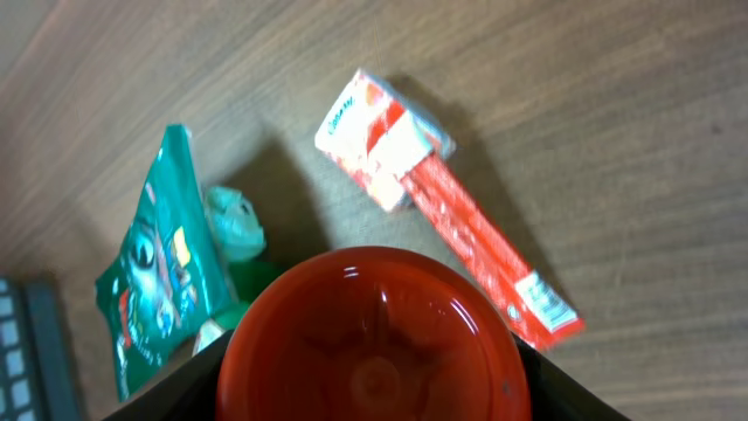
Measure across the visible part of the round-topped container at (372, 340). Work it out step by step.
Actual size ≈ 5.3 cm
Edges: (234, 333), (508, 333)
Apparent size = 508 - 234 = 274 px
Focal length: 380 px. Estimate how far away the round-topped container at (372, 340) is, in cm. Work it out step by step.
Distance from the camera = focal length × actual size / apparent size = 380 × 5.3 / 274 = 7.4 cm
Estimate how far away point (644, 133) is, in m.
0.180
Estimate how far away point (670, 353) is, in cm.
17.8
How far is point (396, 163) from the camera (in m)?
0.206
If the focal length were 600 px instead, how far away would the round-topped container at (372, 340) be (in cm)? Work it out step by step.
Distance from the camera = focal length × actual size / apparent size = 600 × 5.3 / 274 = 11.6 cm
